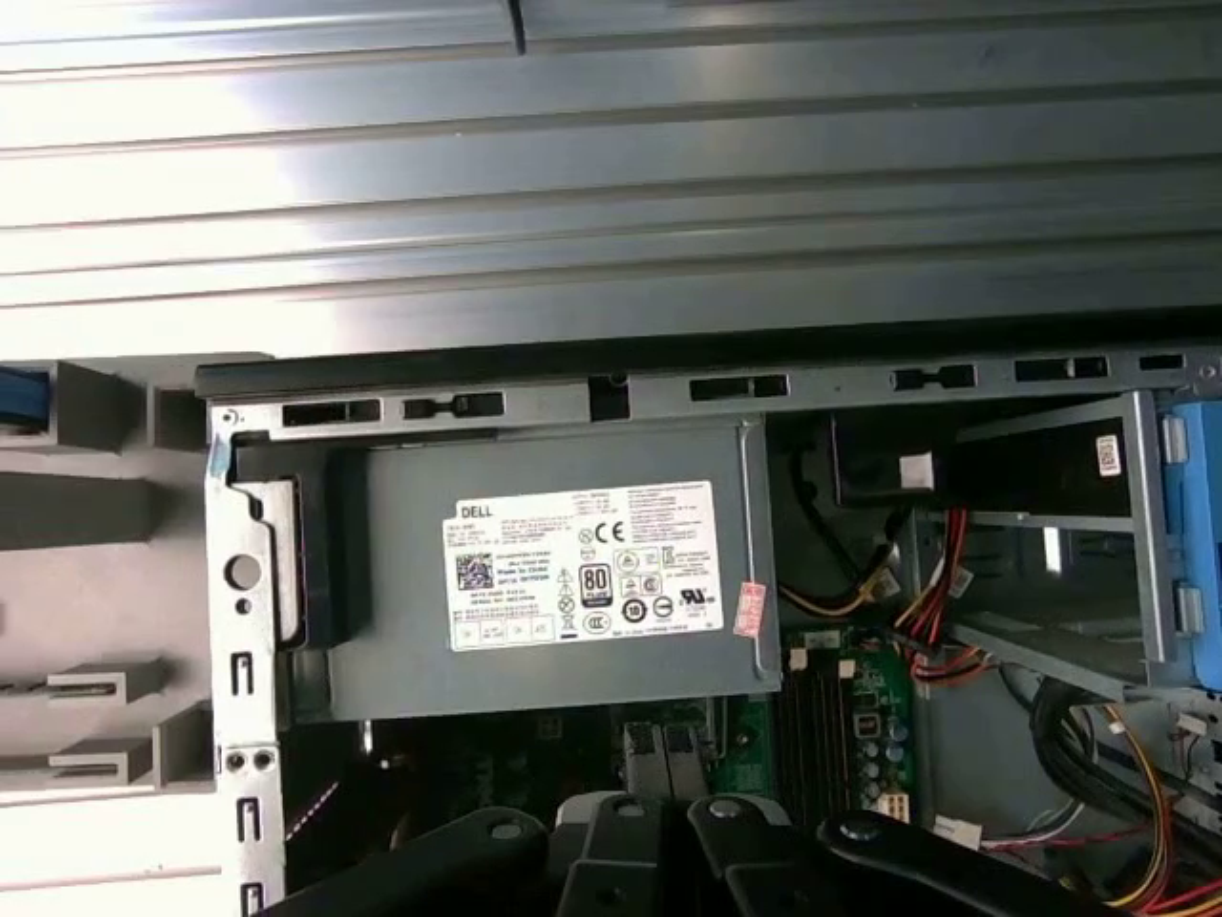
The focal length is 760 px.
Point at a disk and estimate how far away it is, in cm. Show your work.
Position in the image: (14, 390)
Opposite edges: (25, 369), (25, 426)
Apparent size = 426 - 369 = 57 px
Physical size ≈ 2.4 cm
Depth = focal length × physical size / apparent size = 760 × 2.4 / 57 = 32.0 cm
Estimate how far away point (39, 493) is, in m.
0.290
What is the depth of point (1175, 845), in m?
0.305
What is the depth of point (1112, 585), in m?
0.362
